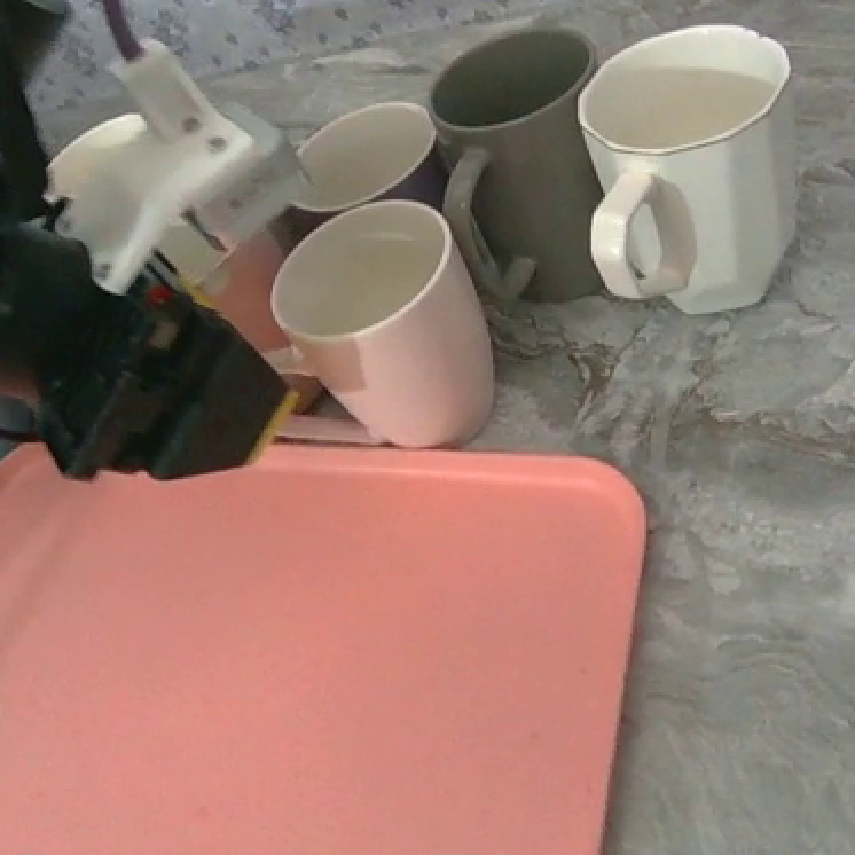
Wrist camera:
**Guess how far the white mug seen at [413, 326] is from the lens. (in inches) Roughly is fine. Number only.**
14

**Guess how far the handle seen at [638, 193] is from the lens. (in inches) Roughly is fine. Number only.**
14

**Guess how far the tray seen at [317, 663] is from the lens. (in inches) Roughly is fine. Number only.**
15

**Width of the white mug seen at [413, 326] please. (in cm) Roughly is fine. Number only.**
9

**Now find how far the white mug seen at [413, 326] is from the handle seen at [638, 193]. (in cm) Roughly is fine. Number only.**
10

